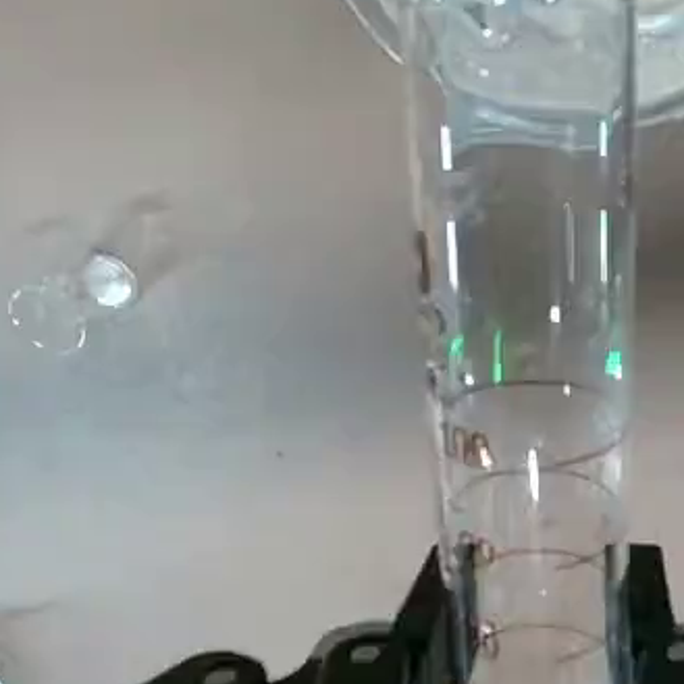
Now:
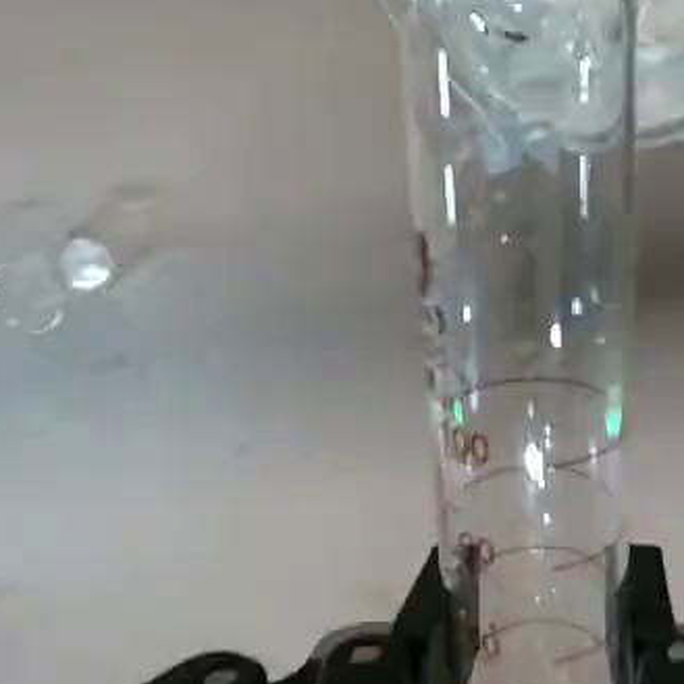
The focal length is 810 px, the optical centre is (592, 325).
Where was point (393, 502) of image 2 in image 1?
[432, 499]
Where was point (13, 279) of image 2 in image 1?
[38, 301]
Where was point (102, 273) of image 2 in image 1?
[124, 290]
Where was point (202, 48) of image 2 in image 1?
[198, 52]
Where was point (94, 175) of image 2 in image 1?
[104, 191]
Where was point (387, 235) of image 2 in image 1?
[403, 231]
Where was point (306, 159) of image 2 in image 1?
[313, 157]
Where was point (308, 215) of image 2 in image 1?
[321, 215]
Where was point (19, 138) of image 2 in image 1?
[28, 159]
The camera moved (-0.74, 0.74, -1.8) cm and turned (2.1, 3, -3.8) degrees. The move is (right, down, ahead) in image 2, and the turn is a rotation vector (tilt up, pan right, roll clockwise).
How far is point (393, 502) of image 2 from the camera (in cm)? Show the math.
In image 1: (432, 499)
Lens distortion: small
Corrected for the turn = (432, 499) rotated by (-2.1, -3, 3.8) degrees = (373, 520)
Disparity in x = 373 - 393 = -20 px
Pixels from centre = 373 - 592 = -219 px
Depth = (focal length * move right - pixels from centre * move ahead) / disparity = (810 * (-0.74) - (-219) * (-1.8)) / (-20) = (-599.4 - 394.2) / (-20) = -993.6 / (-20) = 49.7 cm
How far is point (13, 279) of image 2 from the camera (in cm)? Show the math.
In image 1: (38, 301)
Lens distortion: too large to triangulate
Depth by eye: about 45.0 cm
